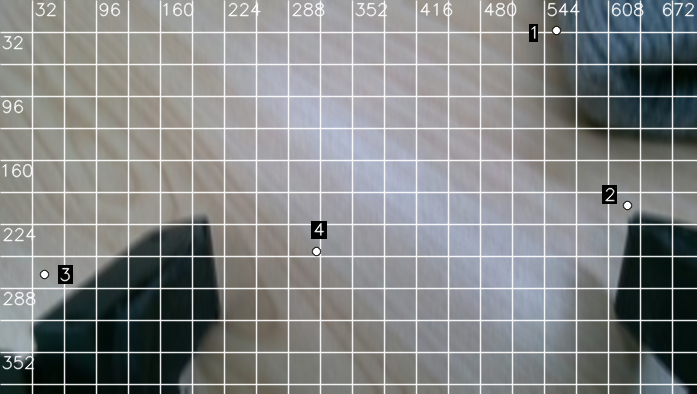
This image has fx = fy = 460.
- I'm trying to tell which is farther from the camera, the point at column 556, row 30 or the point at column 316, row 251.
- the point at column 556, row 30
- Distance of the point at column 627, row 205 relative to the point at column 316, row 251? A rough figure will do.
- approximately 77 millimetres
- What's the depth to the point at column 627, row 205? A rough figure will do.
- approximately 107 millimetres
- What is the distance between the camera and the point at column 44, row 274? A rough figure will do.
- approximately 107 millimetres
